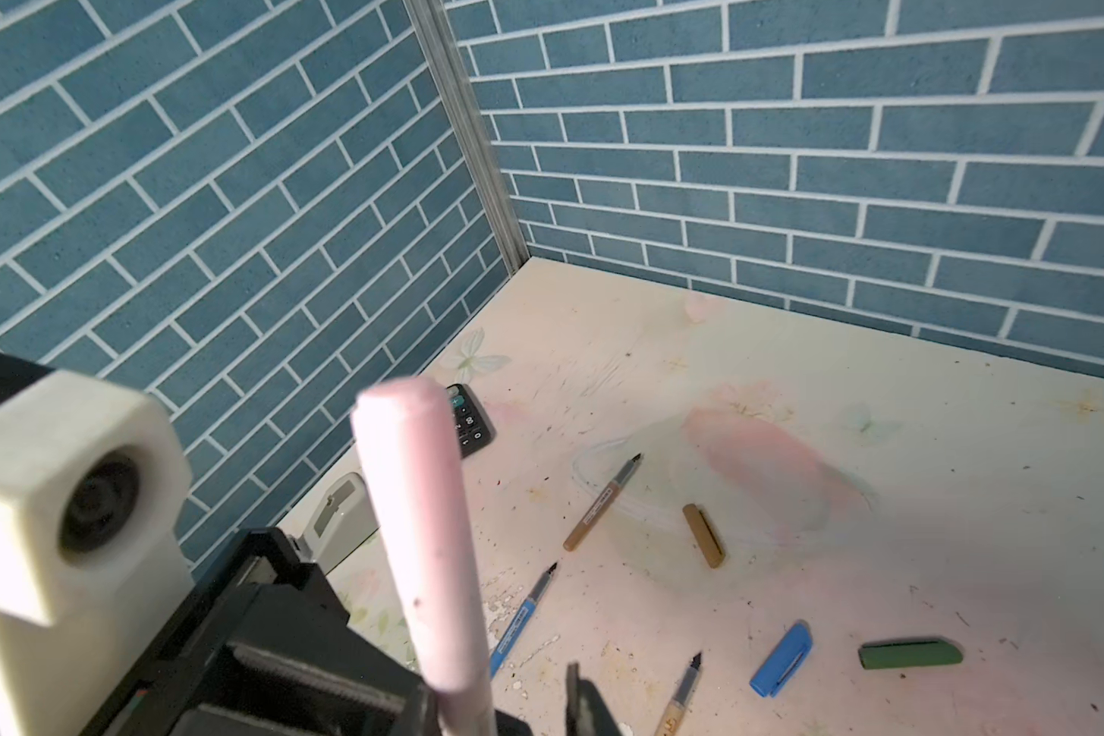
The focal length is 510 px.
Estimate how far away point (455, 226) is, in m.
0.797
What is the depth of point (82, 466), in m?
0.079
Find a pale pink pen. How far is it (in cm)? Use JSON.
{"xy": [404, 433], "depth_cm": 6.2}
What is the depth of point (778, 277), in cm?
58.3
